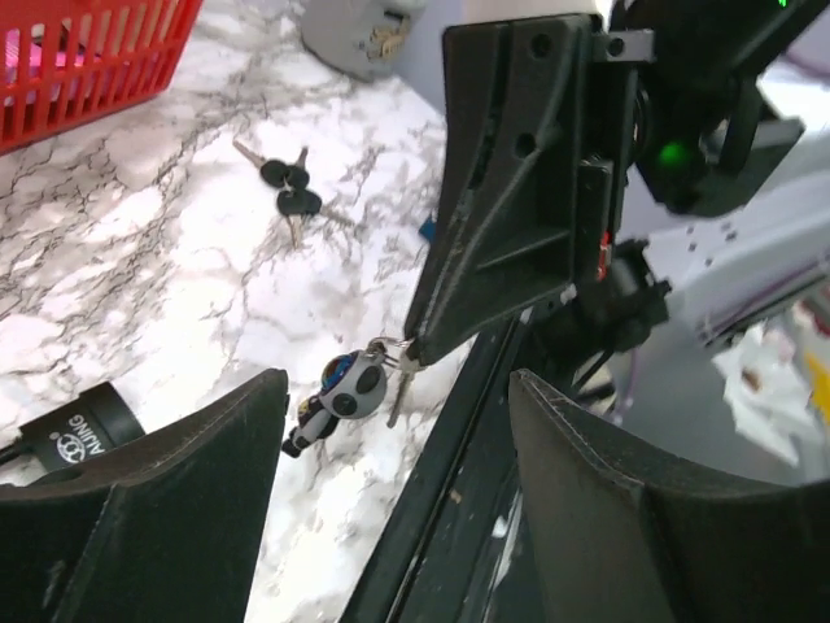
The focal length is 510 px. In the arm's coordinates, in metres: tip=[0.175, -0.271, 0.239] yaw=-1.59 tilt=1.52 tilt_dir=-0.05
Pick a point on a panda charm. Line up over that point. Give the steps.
Panda charm: at (353, 382)
Where the gripper would land: (222, 541)
Error right in the image ~ 0.001 m
Error up in the image ~ 0.018 m
Image right, in the arm's axes = (cos(yaw), sin(yaw)) = (cos(-1.59), sin(-1.59)) = (-0.019, -1.000)
Image up, in the arm's axes = (-sin(yaw), cos(yaw)) = (1.000, -0.019)
Move = error right * image right + error up * image up = 0.001 * (-0.019, -1.000) + 0.018 * (1.000, -0.019) = (0.018, -0.001) m
New position = tip + move = (0.175, -0.271) + (0.018, -0.001) = (0.193, -0.272) m
Distance to move = sqrt(0.018**2 + (-0.001)**2) = 0.018 m
Lined up before the move (within 0.02 m)? 0.018 < 0.02, so yes
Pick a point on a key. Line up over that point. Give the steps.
Key: at (272, 169)
Where the gripper would land: (222, 541)
Error right in the image ~ -0.029 m (as if seen from straight overhead; perspective puts the point's pixel right of the landing spot)
Error up in the image ~ 0.318 m
Image right, in the arm's axes = (cos(yaw), sin(yaw)) = (cos(-1.59), sin(-1.59)) = (-0.019, -1.000)
Image up, in the arm's axes = (-sin(yaw), cos(yaw)) = (1.000, -0.019)
Move = error right * image right + error up * image up = -0.029 * (-0.019, -1.000) + 0.318 * (1.000, -0.019) = (0.319, 0.023) m
New position = tip + move = (0.175, -0.271) + (0.319, 0.023) = (0.494, -0.248) m
Distance to move = sqrt(0.319**2 + 0.023**2) = 0.320 m
Lined up before the move (within 0.02 m)? 0.320 >= 0.02, so no
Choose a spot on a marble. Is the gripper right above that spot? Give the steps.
Marble: at (153, 279)
Where the gripper would land: (222, 541)
Error right in the image ~ -0.087 m
Error up in the image ~ 0.166 m
Image right, in the arm's axes = (cos(yaw), sin(yaw)) = (cos(-1.59), sin(-1.59)) = (-0.019, -1.000)
Image up, in the arm's axes = (-sin(yaw), cos(yaw)) = (1.000, -0.019)
Move = error right * image right + error up * image up = -0.087 * (-0.019, -1.000) + 0.166 * (1.000, -0.019) = (0.168, 0.084) m
New position = tip + move = (0.175, -0.271) + (0.168, 0.084) = (0.343, -0.187) m
Distance to move = sqrt(0.168**2 + 0.084**2) = 0.188 m
Lined up (within 0.02 m)? 0.188 >= 0.02, so no
